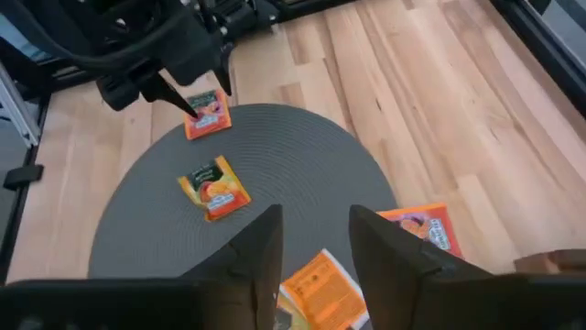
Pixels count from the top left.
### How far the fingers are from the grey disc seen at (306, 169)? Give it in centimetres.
Estimated at 25.3 cm.

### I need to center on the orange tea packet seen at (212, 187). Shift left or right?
That's left.

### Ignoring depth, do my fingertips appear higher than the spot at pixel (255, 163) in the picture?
No.

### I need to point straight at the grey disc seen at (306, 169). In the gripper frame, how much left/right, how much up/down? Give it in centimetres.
It's 0.9 cm to the right and 7.4 cm down.

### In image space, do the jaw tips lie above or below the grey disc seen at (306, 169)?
In the picture, the jaw tips are below the grey disc seen at (306, 169).

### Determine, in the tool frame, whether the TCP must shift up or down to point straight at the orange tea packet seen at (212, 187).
It's down.

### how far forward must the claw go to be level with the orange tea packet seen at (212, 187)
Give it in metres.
Still 0.237 m.

